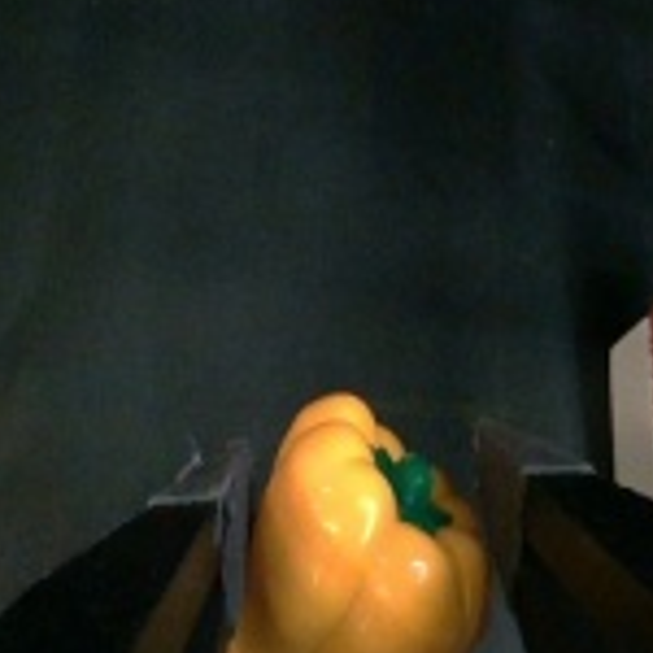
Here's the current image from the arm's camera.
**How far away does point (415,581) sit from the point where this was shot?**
11.0 centimeters.

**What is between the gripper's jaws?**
A yellow-orange bell pepper

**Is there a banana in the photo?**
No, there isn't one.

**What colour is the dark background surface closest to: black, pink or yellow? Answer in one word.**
Black

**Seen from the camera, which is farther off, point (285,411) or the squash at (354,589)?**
Point (285,411).

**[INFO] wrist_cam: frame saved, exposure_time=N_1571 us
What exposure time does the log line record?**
The log line records an exposure time of N_1571 us.

